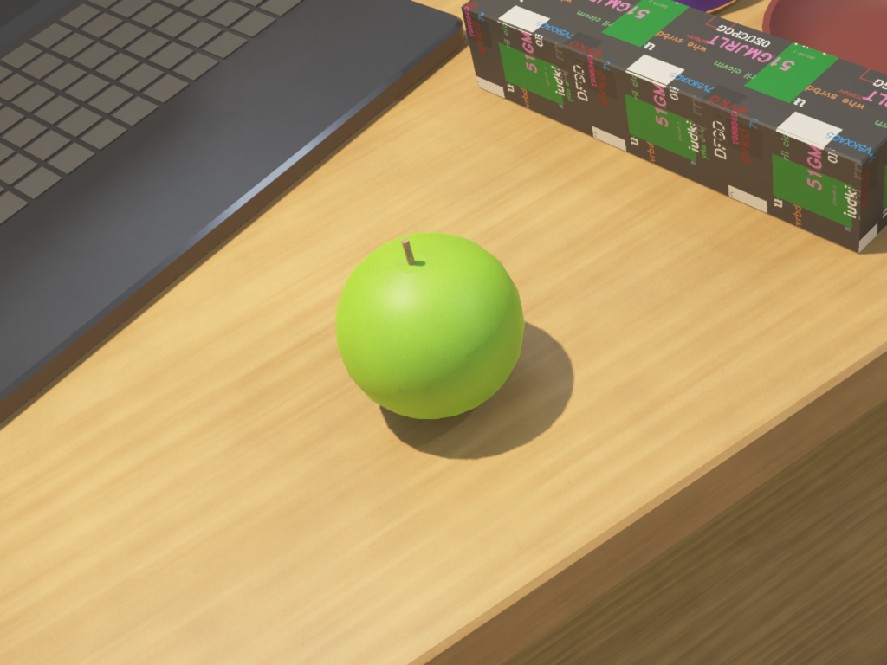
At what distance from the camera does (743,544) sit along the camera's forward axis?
132.8cm

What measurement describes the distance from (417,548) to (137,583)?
0.313ft

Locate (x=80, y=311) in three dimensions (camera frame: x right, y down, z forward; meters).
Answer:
(-0.143, -0.008, 0.533)

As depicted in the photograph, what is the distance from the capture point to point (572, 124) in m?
0.567

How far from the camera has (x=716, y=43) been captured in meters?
0.519

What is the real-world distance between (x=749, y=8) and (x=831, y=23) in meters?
0.042

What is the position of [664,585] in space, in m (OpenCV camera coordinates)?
(0.215, 0.247, 1.313)

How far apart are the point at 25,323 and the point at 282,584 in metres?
0.171

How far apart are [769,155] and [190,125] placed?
26.1 cm

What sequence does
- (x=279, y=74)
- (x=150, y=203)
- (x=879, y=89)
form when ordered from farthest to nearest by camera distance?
1. (x=279, y=74)
2. (x=150, y=203)
3. (x=879, y=89)

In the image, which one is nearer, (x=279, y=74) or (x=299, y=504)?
(x=299, y=504)

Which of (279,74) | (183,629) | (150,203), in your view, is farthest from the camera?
(279,74)

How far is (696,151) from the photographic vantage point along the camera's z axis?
1.702ft

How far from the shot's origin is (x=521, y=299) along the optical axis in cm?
50.6

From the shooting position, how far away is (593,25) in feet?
1.782

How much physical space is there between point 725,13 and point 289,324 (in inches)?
9.73

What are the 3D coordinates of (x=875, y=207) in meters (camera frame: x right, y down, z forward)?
(0.154, -0.045, 0.481)

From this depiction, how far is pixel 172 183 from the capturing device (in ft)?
1.898

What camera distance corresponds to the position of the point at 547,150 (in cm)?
56.3

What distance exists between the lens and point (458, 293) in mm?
435

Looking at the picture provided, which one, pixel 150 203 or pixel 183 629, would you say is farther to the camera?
pixel 150 203

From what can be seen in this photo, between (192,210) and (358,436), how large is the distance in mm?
144
